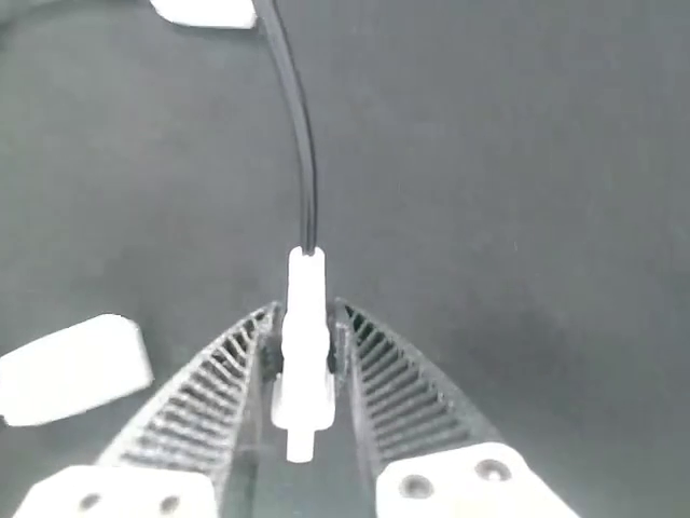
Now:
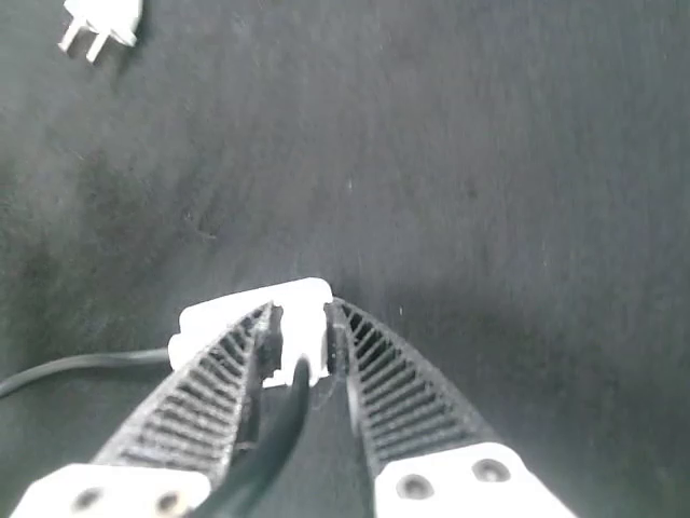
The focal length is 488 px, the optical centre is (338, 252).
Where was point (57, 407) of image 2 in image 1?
out of view
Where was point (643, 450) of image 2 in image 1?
hidden
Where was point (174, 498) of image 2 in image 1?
on the gripper
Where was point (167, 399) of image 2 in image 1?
on the gripper
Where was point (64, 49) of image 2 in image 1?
out of view
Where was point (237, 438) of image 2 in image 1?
on the gripper
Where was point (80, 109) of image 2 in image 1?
out of view
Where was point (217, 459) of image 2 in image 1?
on the gripper
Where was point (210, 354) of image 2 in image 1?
on the gripper
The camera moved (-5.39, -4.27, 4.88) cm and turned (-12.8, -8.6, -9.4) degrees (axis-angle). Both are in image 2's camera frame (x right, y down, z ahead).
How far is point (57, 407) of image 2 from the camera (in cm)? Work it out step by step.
Same point in image 1: out of view, so can't triangulate
Depth by eye ≈ 18.0 cm
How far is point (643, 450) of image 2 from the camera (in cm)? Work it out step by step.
Same point in image 1: hidden, so can't triangulate
Depth by eye ≈ 14.9 cm
